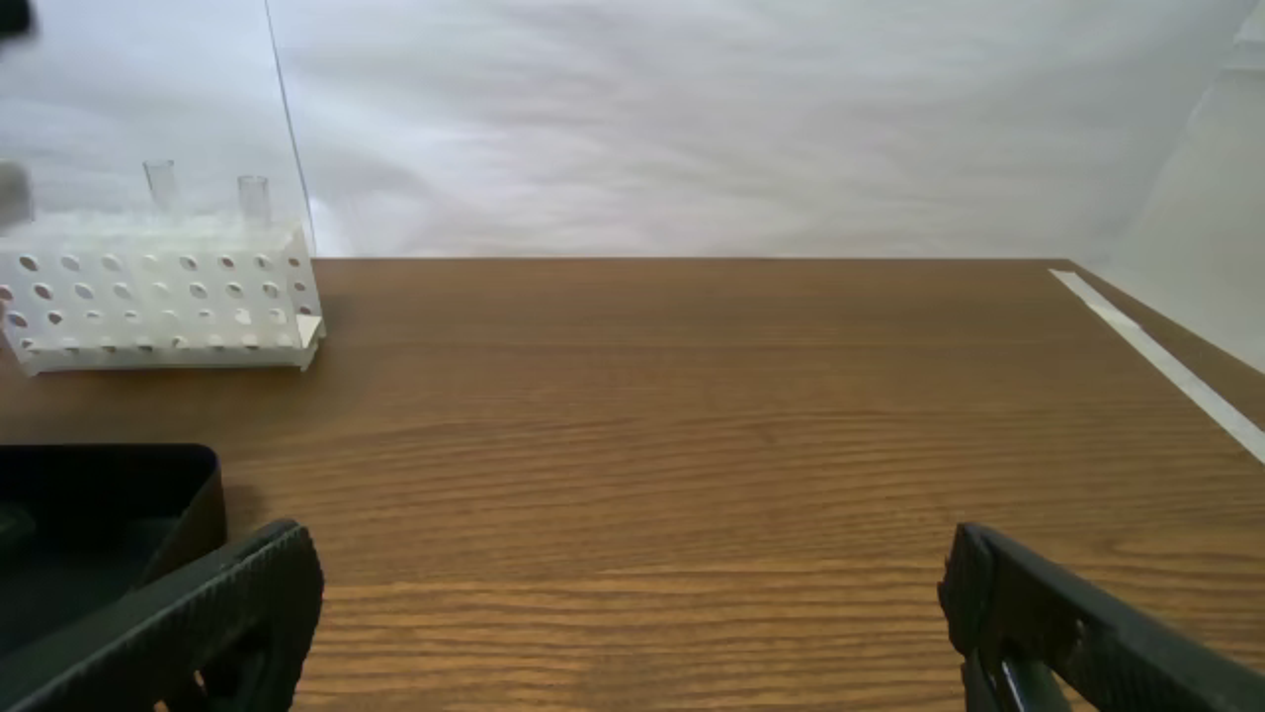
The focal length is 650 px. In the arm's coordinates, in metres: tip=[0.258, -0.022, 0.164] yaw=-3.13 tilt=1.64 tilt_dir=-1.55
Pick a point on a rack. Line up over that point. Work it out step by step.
Rack: at (163, 297)
Where the gripper would land: below the picture
Offset right in the picture ≈ -0.317 m
Offset up in the picture ≈ 0.284 m
Picture right, in the arm's axes = (cos(yaw), sin(yaw)) = (cos(-3.13), sin(-3.13)) = (-1.000, -0.012)
Picture up, in the arm's axes = (-sin(yaw), cos(yaw)) = (0.012, -1.000)
Move = offset right · picture right + offset up · picture up = -0.317 · (-1.000, -0.012) + 0.284 · (0.012, -1.000) = (0.320, -0.280) m
Target = tip + move = (0.258, -0.022) + (0.320, -0.280) = (0.578, -0.302) m
Length of the move = √(0.320² + (-0.280)²) = 0.425 m
Lined up already (within 0.02 m)? 0.425 ≥ 0.02, so no
